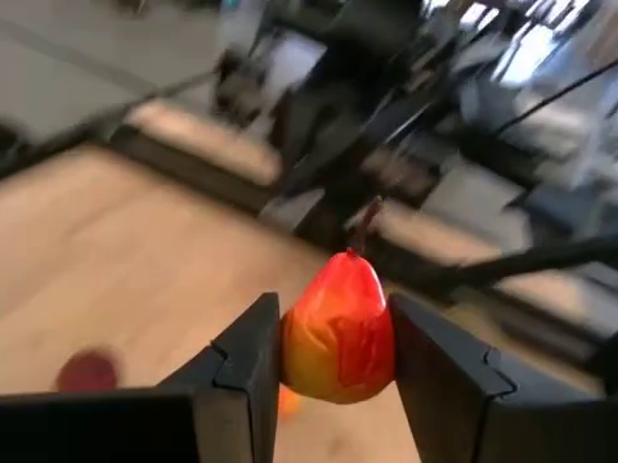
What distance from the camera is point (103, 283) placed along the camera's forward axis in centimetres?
40.8

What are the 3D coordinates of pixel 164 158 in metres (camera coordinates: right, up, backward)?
(-0.203, 0.102, -0.578)

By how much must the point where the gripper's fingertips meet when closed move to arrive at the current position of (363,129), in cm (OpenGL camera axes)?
(2.9, 8.9, -17.1)

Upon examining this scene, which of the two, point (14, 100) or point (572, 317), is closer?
point (572, 317)

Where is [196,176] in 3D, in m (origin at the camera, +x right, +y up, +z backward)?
(-0.154, 0.075, -0.565)

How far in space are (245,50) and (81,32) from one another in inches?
145.52

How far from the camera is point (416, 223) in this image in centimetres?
62.5

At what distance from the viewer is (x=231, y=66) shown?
30.6 cm

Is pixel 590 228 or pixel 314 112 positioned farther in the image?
pixel 590 228

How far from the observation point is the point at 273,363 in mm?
76

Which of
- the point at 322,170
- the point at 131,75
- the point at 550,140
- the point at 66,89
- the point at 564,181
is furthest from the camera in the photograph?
the point at 131,75

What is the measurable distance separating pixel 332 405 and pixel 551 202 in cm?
136.6

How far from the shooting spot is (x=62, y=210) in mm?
471

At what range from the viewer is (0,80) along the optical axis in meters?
2.37

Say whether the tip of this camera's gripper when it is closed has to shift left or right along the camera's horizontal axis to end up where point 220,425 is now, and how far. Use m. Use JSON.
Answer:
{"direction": "left", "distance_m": 0.017}

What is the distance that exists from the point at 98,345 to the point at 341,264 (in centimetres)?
33.5

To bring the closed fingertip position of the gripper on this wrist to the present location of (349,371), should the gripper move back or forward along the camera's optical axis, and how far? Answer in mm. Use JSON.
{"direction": "back", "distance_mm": 21}

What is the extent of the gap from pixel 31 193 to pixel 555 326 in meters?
0.65

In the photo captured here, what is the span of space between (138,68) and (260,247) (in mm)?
2959

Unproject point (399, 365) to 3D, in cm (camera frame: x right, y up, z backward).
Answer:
(2.0, -3.0, -9.4)

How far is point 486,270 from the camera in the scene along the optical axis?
471 millimetres

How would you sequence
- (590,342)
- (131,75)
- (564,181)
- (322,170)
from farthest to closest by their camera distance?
1. (131,75)
2. (564,181)
3. (590,342)
4. (322,170)

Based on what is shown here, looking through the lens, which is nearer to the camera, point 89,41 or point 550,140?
point 550,140

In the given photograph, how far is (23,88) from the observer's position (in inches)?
92.99

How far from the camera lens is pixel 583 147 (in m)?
0.88

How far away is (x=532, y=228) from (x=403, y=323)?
155.8 centimetres

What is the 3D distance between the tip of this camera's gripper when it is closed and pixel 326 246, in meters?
0.42
